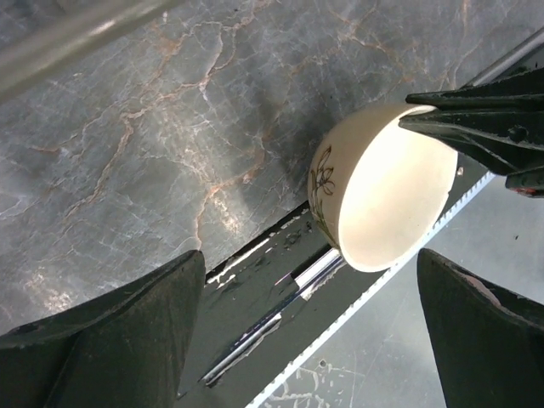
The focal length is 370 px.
Q1. Between the point at (73,211) and the point at (541,75), which is further from where the shot was taken? Reply in plain English.
A1. Seen from the camera, of the point at (541,75) and the point at (73,211) the further one is the point at (73,211).

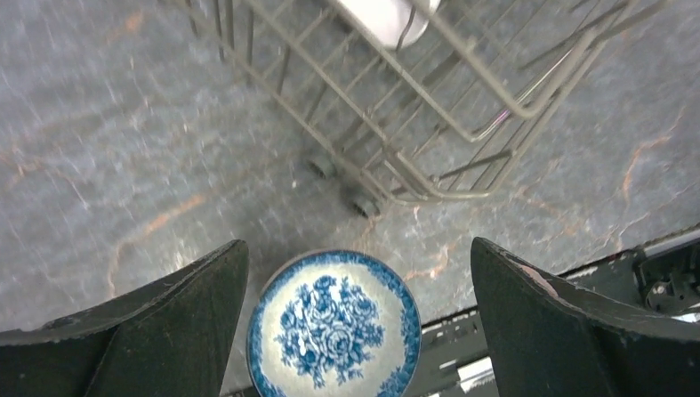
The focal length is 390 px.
Q2. Between the point at (655,60) and the point at (245,368), which is further from where the shot was taken? Reply in plain English.
A2. Seen from the camera, of the point at (245,368) and the point at (655,60) the further one is the point at (655,60).

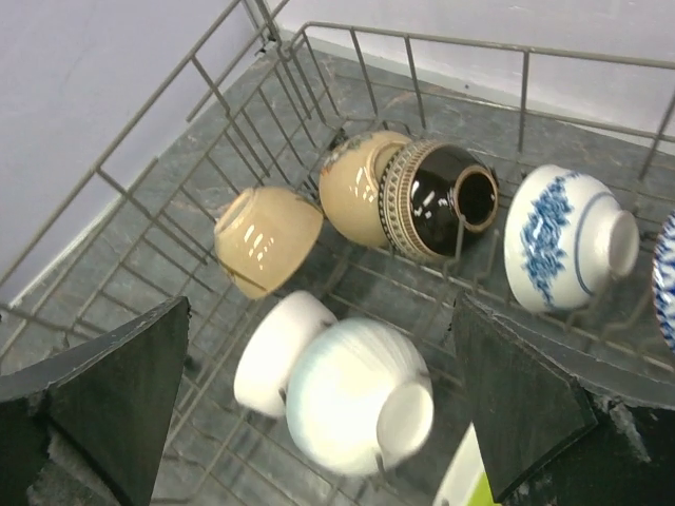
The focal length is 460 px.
Q3. Between the point at (457,231) and the point at (123,434), which is further from where the shot was taken? Reply in plain English.
A3. Seen from the camera, of the point at (123,434) and the point at (457,231) the further one is the point at (457,231).

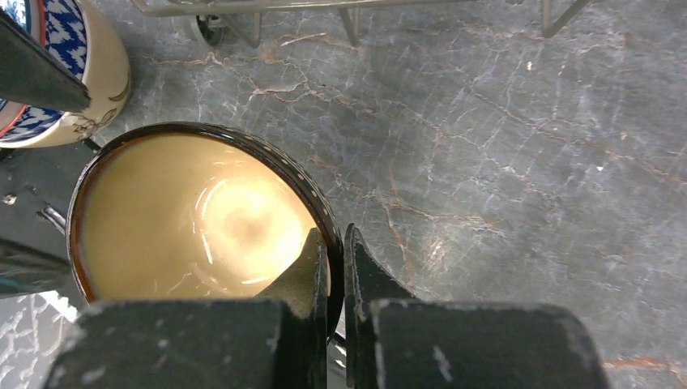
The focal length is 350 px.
Q4. Between the point at (66,26) and the point at (262,156), which is further from where the shot was taken? Reply in plain English.
A4. Seen from the camera, of the point at (262,156) and the point at (66,26) the further one is the point at (66,26).

